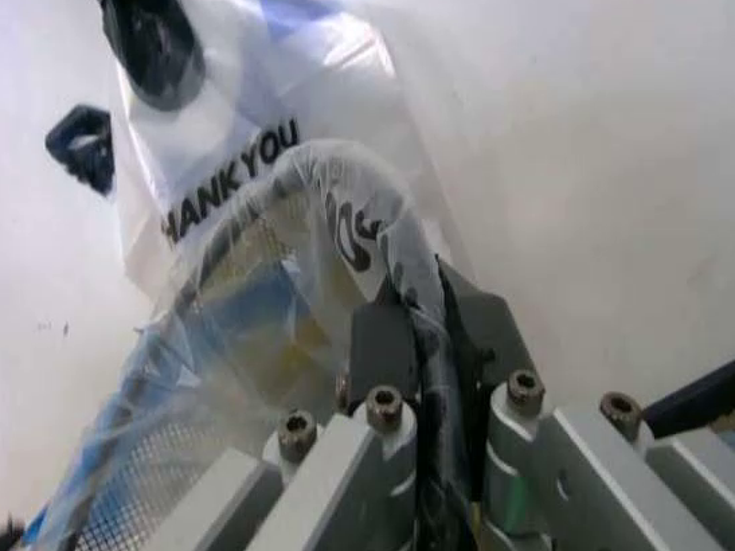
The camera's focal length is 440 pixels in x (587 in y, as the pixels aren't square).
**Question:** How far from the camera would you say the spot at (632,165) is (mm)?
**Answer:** About 380 mm.

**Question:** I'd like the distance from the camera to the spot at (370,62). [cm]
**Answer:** That's 31.1 cm.

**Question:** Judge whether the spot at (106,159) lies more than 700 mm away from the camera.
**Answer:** no

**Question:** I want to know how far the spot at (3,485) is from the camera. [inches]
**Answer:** 20.2 in.

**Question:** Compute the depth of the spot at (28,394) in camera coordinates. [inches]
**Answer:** The spot at (28,394) sits about 18.3 in away.

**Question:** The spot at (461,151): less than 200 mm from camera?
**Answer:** no

